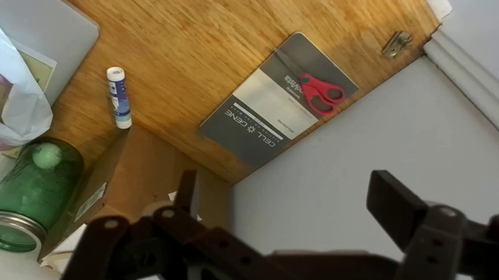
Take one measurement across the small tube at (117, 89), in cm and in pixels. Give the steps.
True size: about 9.4 cm
Endpoints: (114, 67), (124, 129)
Size in pixels = sqrt((124 - 114)^2 + (129 - 67)^2) = 63 px
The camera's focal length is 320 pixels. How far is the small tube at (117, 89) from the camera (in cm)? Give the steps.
Depth = focal length * true size / size in pixels = 320 * 9.4 / 63 = 47.7 cm
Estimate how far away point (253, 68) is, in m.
0.436
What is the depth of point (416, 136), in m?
0.372
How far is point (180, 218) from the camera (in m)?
0.113
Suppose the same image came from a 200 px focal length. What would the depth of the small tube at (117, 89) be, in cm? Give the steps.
Depth = focal length * true size / size in pixels = 200 * 9.4 / 63 = 29.8 cm
